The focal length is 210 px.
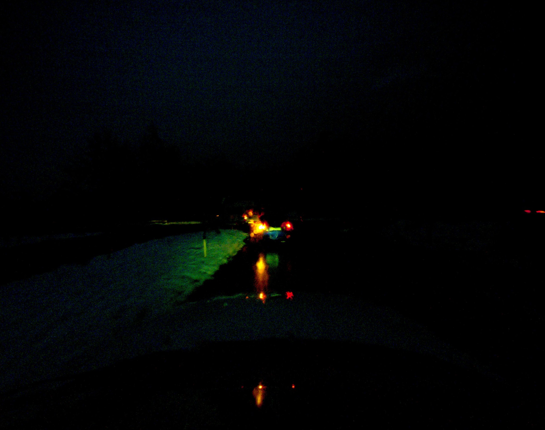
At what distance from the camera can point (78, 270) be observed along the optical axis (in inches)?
203

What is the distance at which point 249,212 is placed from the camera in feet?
64.5

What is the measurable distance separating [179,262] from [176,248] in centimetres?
231

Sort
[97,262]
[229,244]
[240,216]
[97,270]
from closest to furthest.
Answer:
1. [97,270]
2. [97,262]
3. [229,244]
4. [240,216]

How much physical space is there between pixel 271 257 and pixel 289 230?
151 cm

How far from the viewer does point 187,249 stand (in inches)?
307

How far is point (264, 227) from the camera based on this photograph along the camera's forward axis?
9.66m

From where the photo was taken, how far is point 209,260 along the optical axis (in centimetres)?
634

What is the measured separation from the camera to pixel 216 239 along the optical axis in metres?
10.6

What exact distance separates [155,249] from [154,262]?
210 centimetres

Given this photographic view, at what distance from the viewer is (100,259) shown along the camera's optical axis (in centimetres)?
642

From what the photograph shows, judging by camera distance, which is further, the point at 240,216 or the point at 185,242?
the point at 240,216

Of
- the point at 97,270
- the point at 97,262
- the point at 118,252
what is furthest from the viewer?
the point at 118,252

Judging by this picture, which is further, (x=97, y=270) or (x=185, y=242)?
(x=185, y=242)

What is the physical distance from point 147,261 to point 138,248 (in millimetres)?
2757

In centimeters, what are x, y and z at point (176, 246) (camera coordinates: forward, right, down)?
(807, -371, 122)

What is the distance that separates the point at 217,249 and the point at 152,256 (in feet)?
7.06

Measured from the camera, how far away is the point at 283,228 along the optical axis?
9600 millimetres

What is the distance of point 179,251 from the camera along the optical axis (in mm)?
7408

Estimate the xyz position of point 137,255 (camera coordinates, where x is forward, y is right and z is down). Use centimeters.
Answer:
(679, -437, 130)

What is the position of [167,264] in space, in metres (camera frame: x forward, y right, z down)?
(5.58, -2.78, 1.30)

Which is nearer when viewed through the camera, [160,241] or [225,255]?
[225,255]

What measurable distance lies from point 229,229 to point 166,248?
9.03 m
